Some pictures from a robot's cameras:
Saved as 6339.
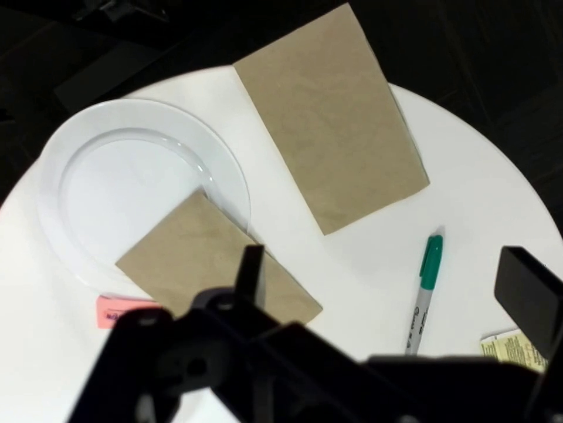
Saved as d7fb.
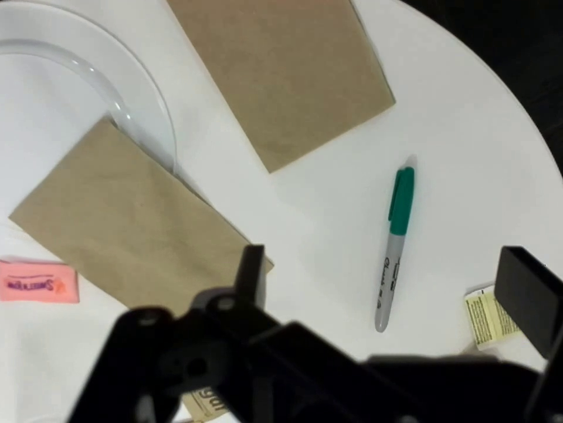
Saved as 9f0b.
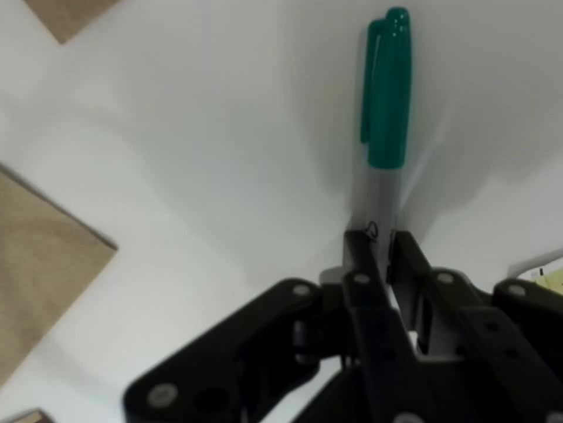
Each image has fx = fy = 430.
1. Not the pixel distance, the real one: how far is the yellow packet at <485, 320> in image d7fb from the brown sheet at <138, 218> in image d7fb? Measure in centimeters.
28.5
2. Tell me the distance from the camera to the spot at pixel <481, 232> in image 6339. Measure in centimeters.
38.0
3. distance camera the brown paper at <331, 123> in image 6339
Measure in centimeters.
35.3
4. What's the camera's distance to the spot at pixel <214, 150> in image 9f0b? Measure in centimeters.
14.9
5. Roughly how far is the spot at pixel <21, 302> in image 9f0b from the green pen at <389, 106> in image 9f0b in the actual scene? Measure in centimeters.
15.3
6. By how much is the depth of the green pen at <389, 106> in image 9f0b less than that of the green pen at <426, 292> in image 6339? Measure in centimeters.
25.3
